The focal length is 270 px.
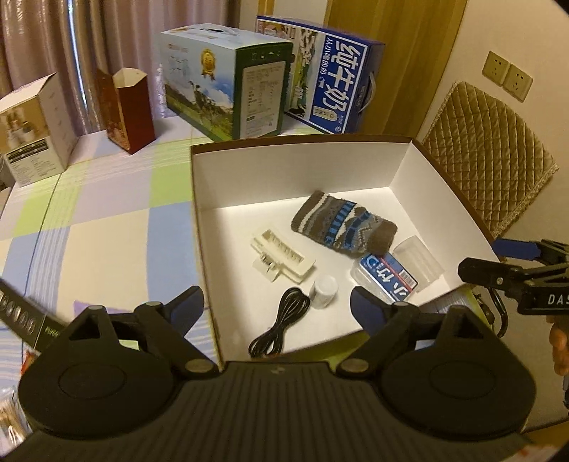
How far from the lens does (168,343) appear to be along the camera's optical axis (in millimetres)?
69

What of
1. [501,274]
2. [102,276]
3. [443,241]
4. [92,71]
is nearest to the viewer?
[501,274]

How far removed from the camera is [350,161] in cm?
38.5

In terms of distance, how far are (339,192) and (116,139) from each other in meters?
0.447

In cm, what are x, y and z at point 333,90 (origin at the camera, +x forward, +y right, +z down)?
(47.5, 11.1, -27.3)

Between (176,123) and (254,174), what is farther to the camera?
(176,123)

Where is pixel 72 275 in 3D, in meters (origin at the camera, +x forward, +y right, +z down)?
(0.287, -0.291, 0.069)

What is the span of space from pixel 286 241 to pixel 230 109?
0.239m

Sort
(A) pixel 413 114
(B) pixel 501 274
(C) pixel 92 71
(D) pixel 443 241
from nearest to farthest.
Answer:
(B) pixel 501 274 < (D) pixel 443 241 < (A) pixel 413 114 < (C) pixel 92 71

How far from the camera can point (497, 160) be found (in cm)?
55.3

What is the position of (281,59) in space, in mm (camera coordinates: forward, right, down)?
(391, 6, -286)

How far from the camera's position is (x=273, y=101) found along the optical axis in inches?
17.84

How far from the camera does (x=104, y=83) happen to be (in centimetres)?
34.4

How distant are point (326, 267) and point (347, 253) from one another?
0.134ft

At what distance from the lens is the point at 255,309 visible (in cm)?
30.2

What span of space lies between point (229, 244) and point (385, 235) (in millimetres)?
210

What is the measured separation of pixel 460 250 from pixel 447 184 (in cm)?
9.9

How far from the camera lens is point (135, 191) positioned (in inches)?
15.59

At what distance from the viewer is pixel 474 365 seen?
49 mm

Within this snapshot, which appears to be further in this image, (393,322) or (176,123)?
(176,123)

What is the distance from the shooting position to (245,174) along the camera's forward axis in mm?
351

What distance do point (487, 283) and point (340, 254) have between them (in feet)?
0.741
